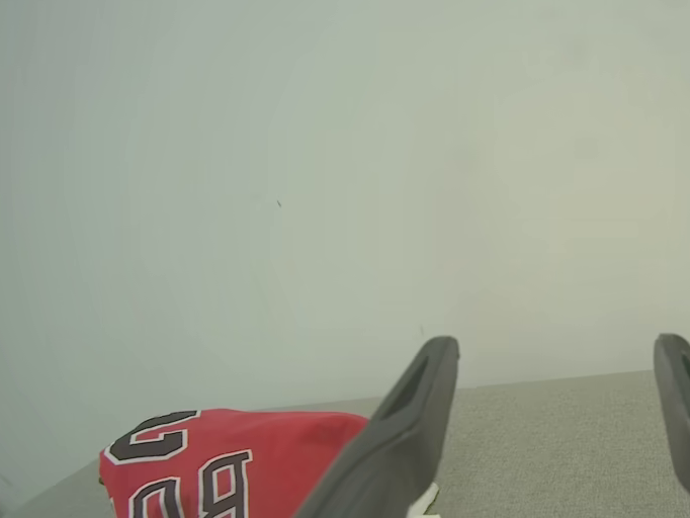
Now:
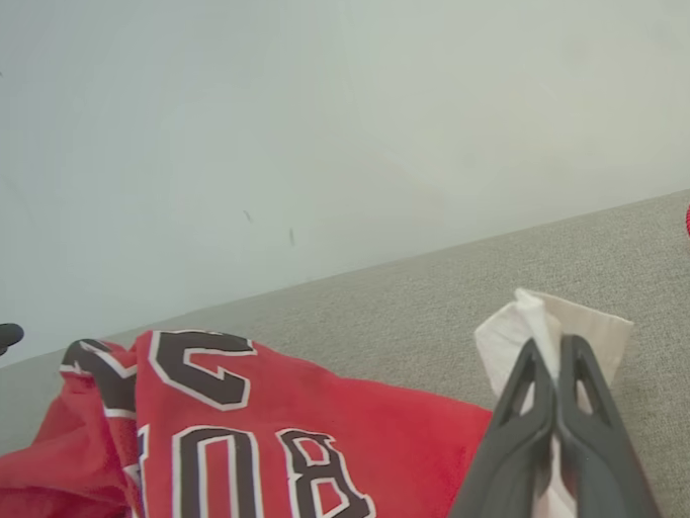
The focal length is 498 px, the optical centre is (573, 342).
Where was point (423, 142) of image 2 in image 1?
[574, 294]
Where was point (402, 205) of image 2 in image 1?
[546, 338]
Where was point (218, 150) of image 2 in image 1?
[421, 281]
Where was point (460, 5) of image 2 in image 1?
[622, 206]
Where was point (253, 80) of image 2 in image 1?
[462, 238]
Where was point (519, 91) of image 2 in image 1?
[654, 267]
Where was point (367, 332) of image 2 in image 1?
[536, 433]
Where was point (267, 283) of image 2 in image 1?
hidden
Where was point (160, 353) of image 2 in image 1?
moved
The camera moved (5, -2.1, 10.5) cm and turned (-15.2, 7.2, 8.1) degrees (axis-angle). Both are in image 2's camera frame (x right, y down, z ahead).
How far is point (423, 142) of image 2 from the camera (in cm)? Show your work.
Match in image 1: (574, 294)
Lens distortion: small
Without the rotation = (574, 294) rotated by (15.2, -7.2, -8.1) degrees = (492, 158)
Shift in x = 492 - 423 = 69 px
Pixels from centre = 492 - 573 = -81 px
Depth = (focal length * move right - pixels from centre * move ahead) / shift = (498 * 5 - (-81) * 10.5) / 69 = (2490 - (-850.5)) / 69 = 3340.5 / 69 = 48.4 cm
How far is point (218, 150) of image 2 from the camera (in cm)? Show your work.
Match in image 1: (421, 281)
Lens distortion: too large to triangulate
Depth ~ 47.5 cm
